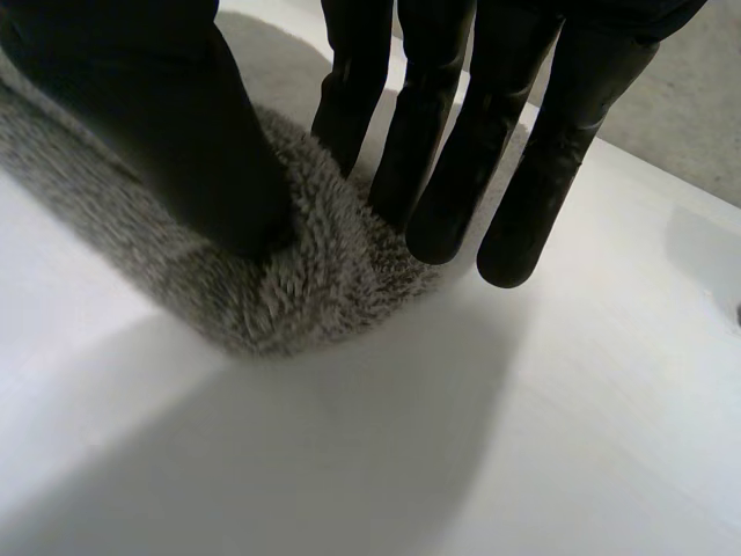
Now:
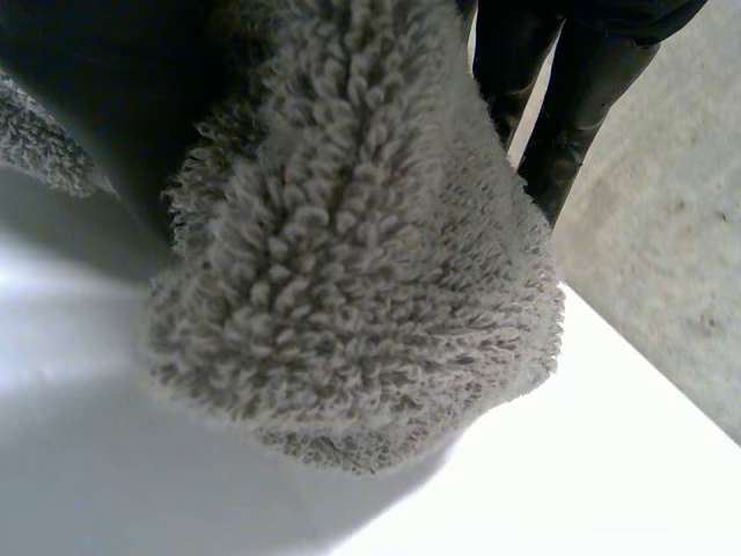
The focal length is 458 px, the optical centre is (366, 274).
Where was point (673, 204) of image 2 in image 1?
out of view
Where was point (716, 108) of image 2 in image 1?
out of view
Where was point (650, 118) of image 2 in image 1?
out of view
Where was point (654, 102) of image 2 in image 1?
out of view
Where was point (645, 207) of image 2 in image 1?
out of view
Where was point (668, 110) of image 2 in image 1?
out of view
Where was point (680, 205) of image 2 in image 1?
out of view
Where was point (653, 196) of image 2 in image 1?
out of view
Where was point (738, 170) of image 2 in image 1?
out of view
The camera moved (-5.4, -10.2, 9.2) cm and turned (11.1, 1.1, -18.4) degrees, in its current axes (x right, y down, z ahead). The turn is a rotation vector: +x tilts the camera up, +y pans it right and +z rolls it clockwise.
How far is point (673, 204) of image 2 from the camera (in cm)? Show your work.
In image 1: out of view, so can't triangulate
Estimated depth: about 52.0 cm
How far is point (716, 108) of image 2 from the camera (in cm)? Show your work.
In image 1: out of view, so can't triangulate
Estimated depth: about 49.6 cm
